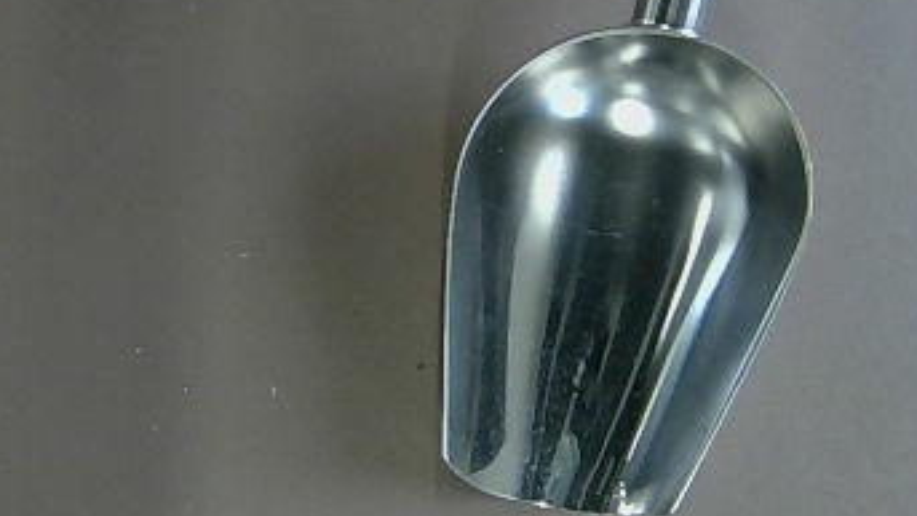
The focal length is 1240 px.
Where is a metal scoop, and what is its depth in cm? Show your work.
Location: (629, 292)
Opposite edges: (539, 54), (807, 153)
Size in the image = sqrt((807 - 539)^2 + (153 - 54)^2) = 286 px
Real size ≈ 7.6 cm
Distance = focal length * real size / size in the image = 1240 * 7.6 / 286 = 33.0 cm
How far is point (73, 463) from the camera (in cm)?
38.0
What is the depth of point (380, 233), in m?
0.379
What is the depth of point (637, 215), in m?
0.352
